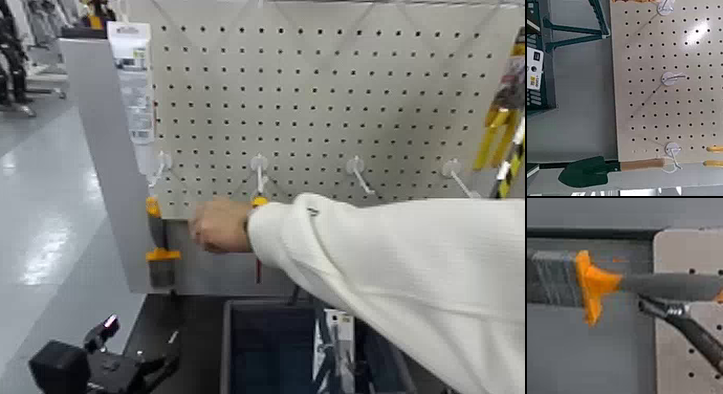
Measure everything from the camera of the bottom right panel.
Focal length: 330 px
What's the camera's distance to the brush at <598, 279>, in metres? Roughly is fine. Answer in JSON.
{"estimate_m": 0.26}
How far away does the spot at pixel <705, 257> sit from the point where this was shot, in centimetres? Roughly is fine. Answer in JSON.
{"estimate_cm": 32}
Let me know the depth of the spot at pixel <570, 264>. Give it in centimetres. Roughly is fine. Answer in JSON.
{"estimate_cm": 26}
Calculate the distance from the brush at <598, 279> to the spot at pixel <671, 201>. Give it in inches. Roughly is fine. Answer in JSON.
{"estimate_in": 5}
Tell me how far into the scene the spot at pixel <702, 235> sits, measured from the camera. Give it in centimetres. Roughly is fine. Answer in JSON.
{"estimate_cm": 31}
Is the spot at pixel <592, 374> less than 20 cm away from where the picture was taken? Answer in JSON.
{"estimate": false}
